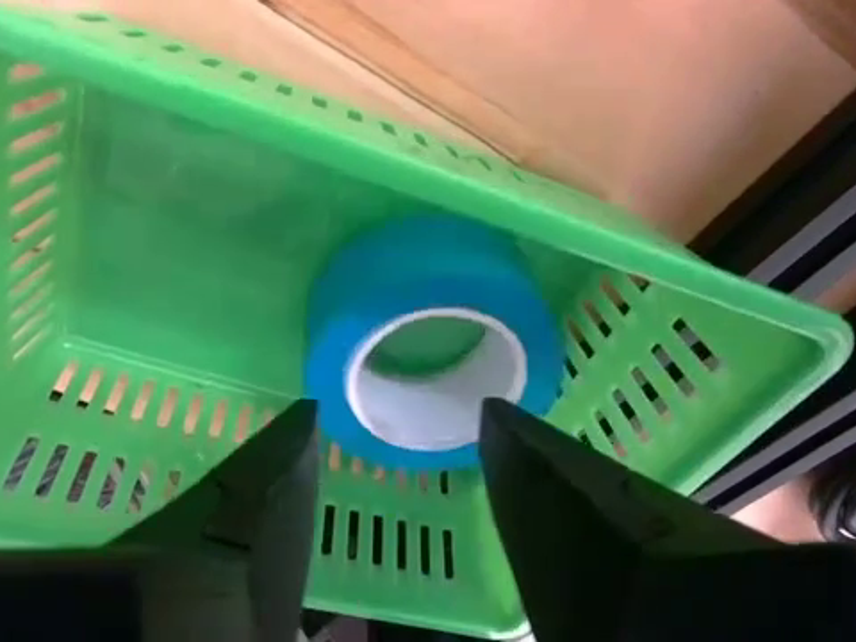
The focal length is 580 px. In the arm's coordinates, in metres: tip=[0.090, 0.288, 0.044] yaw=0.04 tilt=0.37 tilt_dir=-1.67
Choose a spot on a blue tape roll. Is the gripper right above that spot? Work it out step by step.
Blue tape roll: pixel (407, 419)
Where the gripper would land: (404, 273)
Gap right in the image ≈ 0.002 m
Gap up in the image ≈ -0.024 m
Image right, in the arm's axes = (cos(yaw), sin(yaw)) = (cos(0.04), sin(0.04)) = (0.999, 0.040)
Image up, in the arm's axes = (-sin(yaw), cos(yaw)) = (-0.040, 0.999)
Move = gap right × image right + gap up × image up = 0.002 × (0.999, 0.040) + (-0.024) × (-0.040, 0.999) = (0.003, -0.024) m
Goal = tip + move = (0.090, 0.288) + (0.003, -0.024) = (0.093, 0.264) m
Distance to move = √(0.003² + (-0.024)²) = 0.024 m
Lined up (within 0.02 m)? 0.024 ≥ 0.02, so no
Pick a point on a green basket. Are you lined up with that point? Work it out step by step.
Green basket: pixel (86, 213)
Where the gripper would land: (404, 273)
Gap right in the image ≈ -0.076 m
Gap up in the image ≈ 0.014 m
Image right, in the arm's axes = (cos(yaw), sin(yaw)) = (cos(0.04), sin(0.04)) = (0.999, 0.040)
Image up, in the arm's axes = (-sin(yaw), cos(yaw)) = (-0.040, 0.999)
Move = gap right × image right + gap up × image up = -0.076 × (0.999, 0.040) + 0.014 × (-0.040, 0.999) = (-0.076, 0.011) m
Goal = tip + move = (0.090, 0.288) + (-0.076, 0.011) = (0.014, 0.299) m
Distance to move = √((-0.076)² + 0.011²) = 0.077 m
Lined up (within 0.02 m)? 0.077 ≥ 0.02, so no
